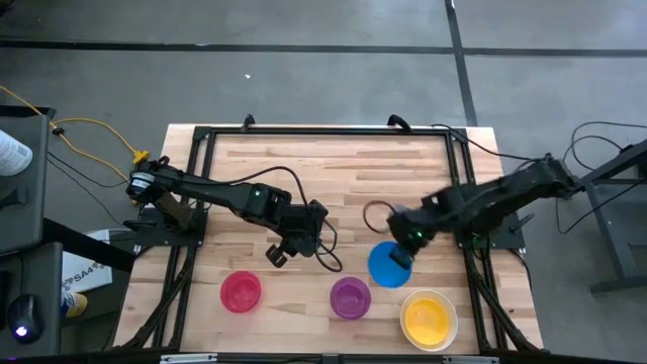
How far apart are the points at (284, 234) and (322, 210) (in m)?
0.109
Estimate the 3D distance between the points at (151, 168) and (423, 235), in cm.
61.3
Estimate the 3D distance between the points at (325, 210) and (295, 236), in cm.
9.5
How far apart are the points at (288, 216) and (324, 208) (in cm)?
13.4
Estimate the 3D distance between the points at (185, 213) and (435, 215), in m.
0.660
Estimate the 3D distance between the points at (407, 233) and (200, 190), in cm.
42.2
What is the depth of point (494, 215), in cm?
86.6
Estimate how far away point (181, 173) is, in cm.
63.4
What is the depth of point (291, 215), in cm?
64.6
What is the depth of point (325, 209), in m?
0.769
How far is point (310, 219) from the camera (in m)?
0.650
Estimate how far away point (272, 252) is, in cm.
76.9
